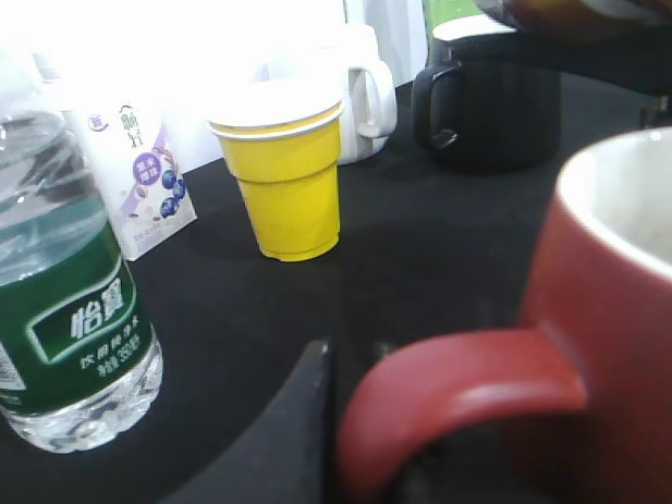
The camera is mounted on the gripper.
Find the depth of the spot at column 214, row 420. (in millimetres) 204
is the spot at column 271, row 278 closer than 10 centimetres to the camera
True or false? false
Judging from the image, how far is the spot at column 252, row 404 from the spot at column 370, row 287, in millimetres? 84
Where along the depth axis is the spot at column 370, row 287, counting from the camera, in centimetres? 26.2
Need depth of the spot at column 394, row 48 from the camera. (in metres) 0.555
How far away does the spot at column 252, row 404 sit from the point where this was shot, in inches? 8.2
